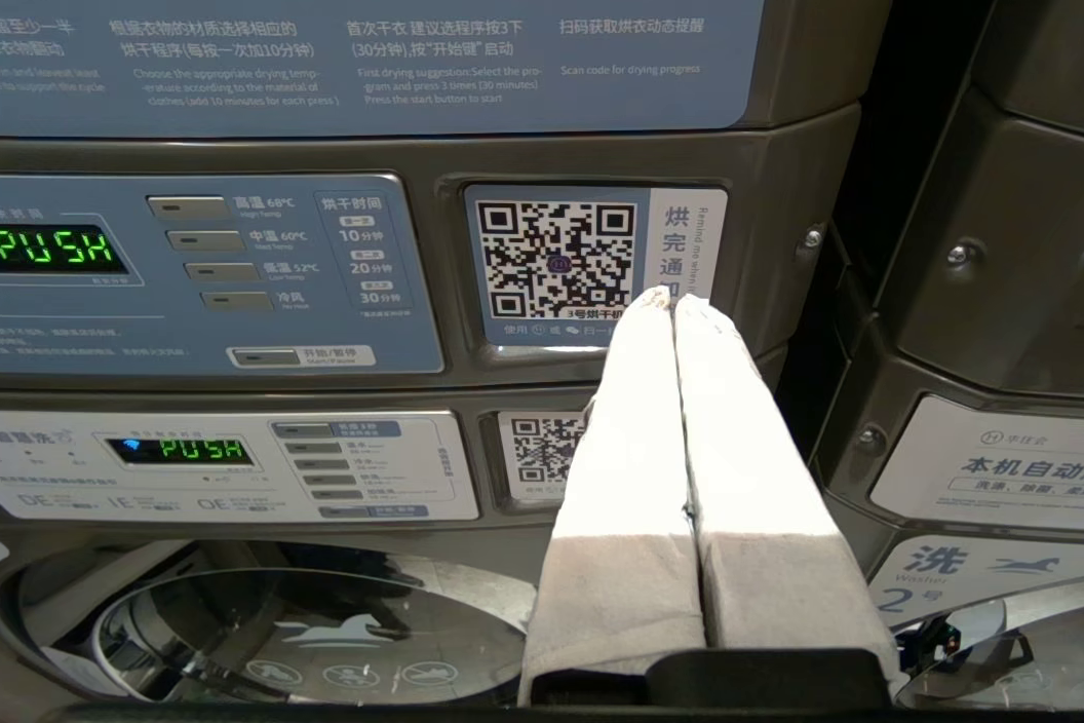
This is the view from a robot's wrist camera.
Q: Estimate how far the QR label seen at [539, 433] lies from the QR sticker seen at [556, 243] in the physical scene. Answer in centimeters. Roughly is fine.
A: around 12 cm
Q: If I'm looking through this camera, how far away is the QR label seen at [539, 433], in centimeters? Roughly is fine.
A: around 36 cm
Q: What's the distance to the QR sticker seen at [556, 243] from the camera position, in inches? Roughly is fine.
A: around 10 in
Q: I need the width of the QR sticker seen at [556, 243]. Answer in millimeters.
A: around 60 mm
